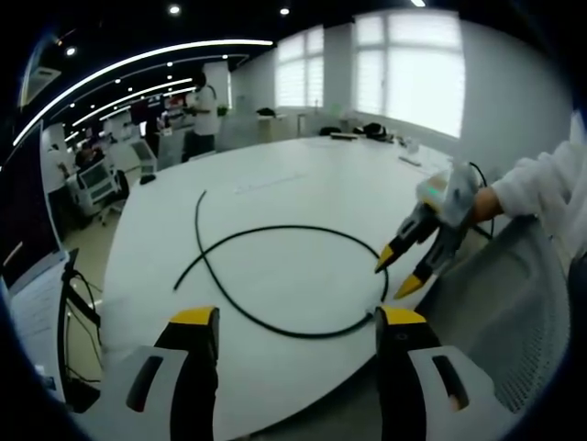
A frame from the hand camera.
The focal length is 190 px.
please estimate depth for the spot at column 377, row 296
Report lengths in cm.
About 29.7cm.
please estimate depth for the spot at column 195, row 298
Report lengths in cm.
About 28.9cm.
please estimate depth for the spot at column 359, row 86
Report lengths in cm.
About 221.2cm.
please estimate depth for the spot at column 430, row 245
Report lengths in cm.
About 39.5cm.
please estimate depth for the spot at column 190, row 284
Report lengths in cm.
About 31.2cm.
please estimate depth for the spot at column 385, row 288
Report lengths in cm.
About 30.8cm.
